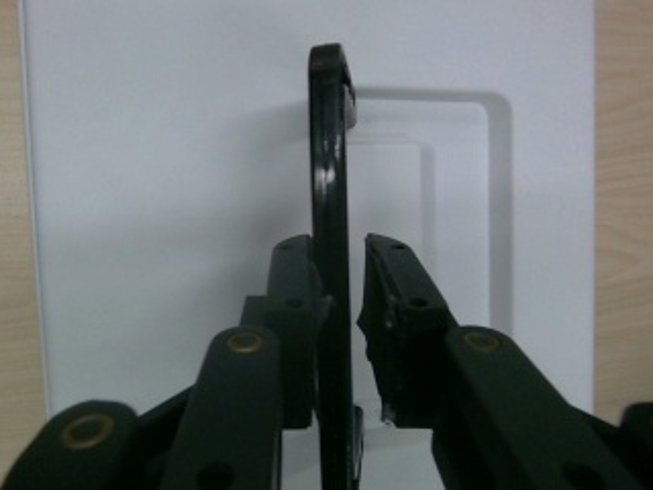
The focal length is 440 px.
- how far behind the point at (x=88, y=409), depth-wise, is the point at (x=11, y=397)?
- Around 18.0 cm.
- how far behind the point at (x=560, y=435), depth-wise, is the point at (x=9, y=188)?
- Around 17.7 cm.
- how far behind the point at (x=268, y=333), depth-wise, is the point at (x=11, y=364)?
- Around 16.2 cm.
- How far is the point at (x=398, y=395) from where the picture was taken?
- Around 8.1 cm.
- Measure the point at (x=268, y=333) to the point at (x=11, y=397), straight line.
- Around 24.6 cm.
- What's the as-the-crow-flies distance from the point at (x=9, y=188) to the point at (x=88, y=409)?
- Around 23.2 cm.
